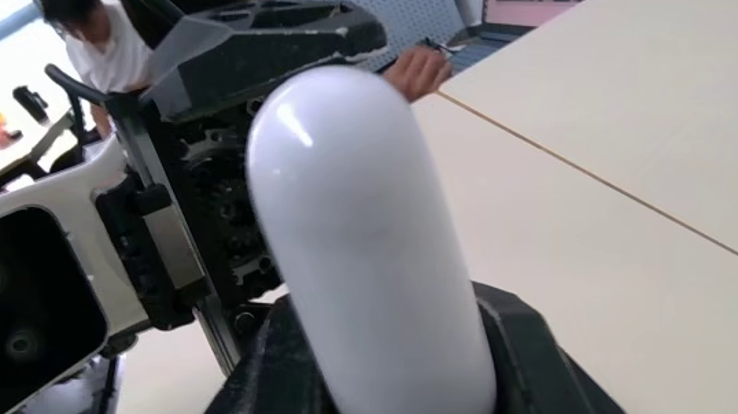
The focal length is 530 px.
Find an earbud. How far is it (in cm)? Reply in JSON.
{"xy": [347, 195], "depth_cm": 5.9}
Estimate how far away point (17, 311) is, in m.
0.129
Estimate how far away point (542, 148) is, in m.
0.429
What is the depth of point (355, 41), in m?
0.086
